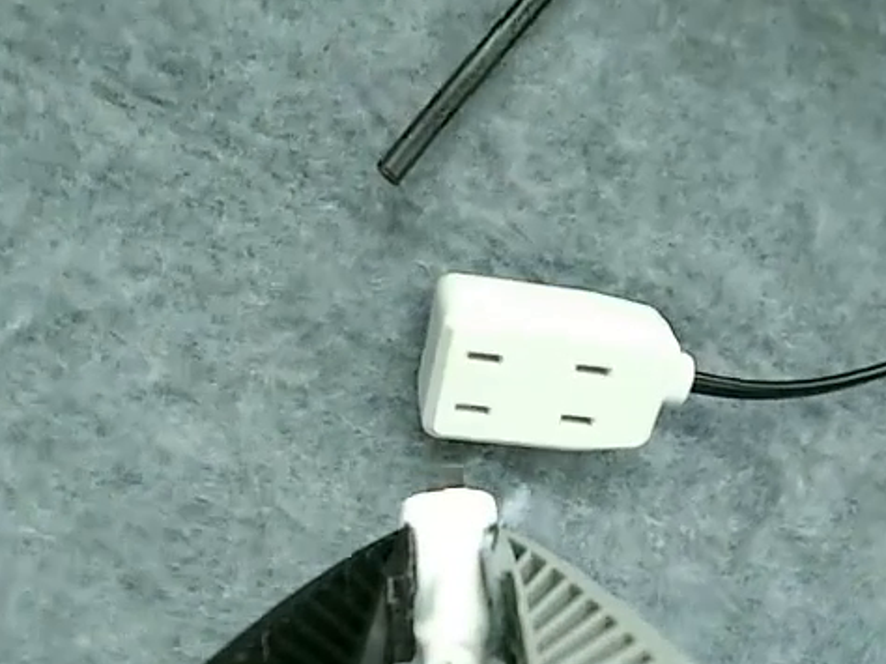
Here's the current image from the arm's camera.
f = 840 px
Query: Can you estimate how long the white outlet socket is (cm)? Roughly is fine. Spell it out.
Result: Six centimetres.
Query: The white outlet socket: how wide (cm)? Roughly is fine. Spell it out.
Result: Three centimetres.
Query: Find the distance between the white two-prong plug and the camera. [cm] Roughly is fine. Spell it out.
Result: Thirteen centimetres.
